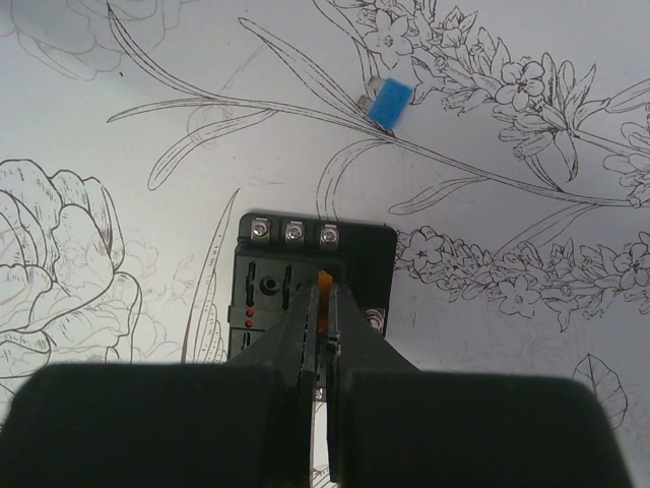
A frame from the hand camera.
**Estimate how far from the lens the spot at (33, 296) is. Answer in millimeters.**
184mm.

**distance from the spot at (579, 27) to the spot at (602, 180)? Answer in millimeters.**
68mm.

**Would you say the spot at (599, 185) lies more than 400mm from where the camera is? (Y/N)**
N.

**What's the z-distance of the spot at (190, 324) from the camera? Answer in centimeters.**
18.7cm.

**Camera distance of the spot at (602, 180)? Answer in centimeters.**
18.1cm.

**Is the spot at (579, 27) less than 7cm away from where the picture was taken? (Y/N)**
N.

